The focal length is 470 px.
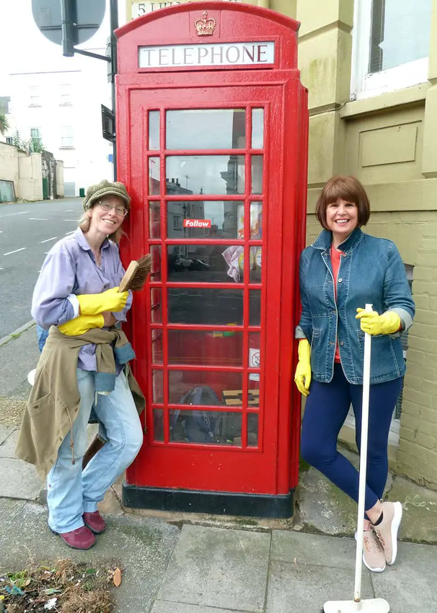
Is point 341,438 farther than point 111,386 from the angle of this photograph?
Yes

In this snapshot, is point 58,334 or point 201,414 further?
point 201,414

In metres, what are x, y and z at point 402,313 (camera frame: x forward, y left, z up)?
(2.15, -0.85, -0.03)

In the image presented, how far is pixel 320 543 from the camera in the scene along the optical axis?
2.59 m

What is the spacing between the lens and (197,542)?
2598 millimetres

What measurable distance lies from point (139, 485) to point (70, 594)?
78 centimetres

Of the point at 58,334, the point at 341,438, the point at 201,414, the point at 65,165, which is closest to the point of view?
the point at 58,334

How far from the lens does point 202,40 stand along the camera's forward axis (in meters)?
2.42

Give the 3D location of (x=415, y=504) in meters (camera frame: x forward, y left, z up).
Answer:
(2.96, -1.25, -1.25)

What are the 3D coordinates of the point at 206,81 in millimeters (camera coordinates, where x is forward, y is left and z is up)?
(2436, 61, 1173)

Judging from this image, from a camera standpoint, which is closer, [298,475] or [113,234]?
[113,234]

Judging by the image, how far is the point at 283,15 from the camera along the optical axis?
7.59ft

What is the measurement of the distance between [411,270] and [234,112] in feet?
5.22

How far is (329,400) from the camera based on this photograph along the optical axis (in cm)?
241

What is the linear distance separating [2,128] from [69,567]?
41944 mm

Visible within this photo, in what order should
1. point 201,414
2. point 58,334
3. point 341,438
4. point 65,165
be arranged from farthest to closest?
point 65,165
point 341,438
point 201,414
point 58,334

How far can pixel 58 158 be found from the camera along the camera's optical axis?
155 ft

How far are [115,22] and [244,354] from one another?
290 cm

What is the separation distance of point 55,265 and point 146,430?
1171 mm

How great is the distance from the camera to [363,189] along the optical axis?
227 cm

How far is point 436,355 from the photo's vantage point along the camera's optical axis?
9.87 feet

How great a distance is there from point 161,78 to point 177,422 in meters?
1.97

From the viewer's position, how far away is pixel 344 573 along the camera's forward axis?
93.0 inches
